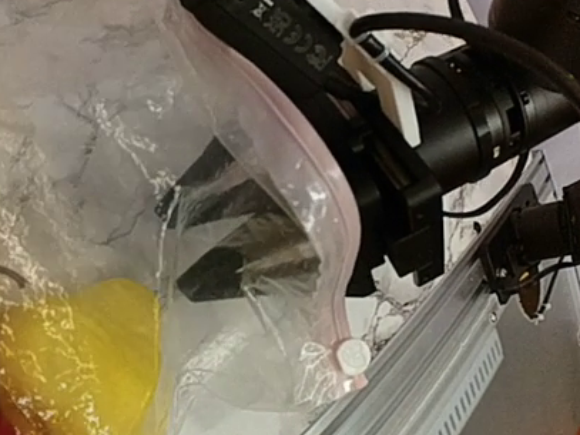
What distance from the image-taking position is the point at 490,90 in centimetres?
18.0

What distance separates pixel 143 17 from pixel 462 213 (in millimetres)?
312

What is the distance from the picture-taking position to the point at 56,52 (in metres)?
0.214

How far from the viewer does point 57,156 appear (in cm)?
20.7

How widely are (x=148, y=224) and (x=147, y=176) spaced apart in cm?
2.5

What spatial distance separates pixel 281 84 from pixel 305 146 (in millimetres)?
22

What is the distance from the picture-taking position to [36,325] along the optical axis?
0.138m

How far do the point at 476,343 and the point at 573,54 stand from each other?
33.7cm

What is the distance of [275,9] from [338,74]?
3.9 cm

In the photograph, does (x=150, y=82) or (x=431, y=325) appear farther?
(x=431, y=325)

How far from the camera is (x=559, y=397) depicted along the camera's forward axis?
556 millimetres

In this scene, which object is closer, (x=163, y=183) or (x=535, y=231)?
(x=163, y=183)

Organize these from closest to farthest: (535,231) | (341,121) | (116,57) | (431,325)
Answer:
(341,121), (116,57), (431,325), (535,231)

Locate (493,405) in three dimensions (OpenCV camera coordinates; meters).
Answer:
(0.203, 0.186, 0.425)

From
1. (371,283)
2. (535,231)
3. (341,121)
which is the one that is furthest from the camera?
(535,231)

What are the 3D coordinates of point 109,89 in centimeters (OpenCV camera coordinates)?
(-9.3, -6.6, 23.1)

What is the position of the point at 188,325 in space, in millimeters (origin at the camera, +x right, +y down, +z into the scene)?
(-46, 49, 212)

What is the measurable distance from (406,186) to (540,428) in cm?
51.2

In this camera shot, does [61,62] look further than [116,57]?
No

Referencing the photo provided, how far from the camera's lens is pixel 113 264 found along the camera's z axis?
21.6 cm

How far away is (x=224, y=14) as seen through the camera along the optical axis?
0.386 ft

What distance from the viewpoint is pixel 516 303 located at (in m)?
0.494

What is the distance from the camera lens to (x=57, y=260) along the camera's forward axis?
19.8cm
